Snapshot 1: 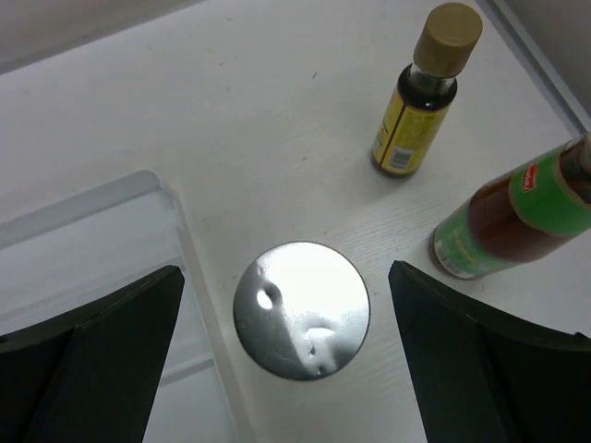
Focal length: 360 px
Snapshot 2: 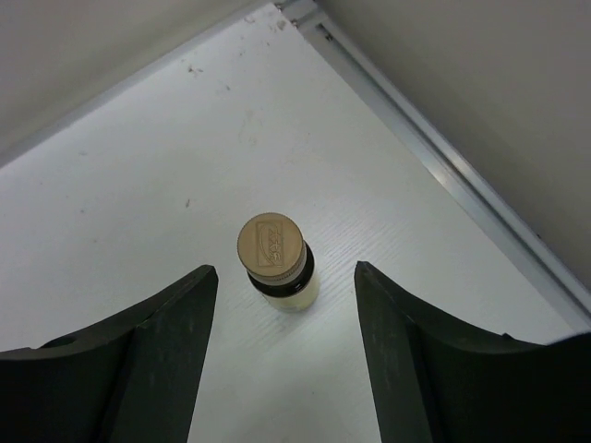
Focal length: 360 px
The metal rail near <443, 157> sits 13.4 inches from the camera.
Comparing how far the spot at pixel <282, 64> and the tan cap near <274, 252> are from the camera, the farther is the spot at pixel <282, 64>.
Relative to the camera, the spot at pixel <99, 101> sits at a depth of 14.0 inches.
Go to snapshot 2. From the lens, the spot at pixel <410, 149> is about 13.3 inches away.
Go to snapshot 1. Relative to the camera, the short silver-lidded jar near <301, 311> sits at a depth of 5.8 inches.
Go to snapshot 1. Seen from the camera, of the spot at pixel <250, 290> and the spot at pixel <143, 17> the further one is the spot at pixel <143, 17>.
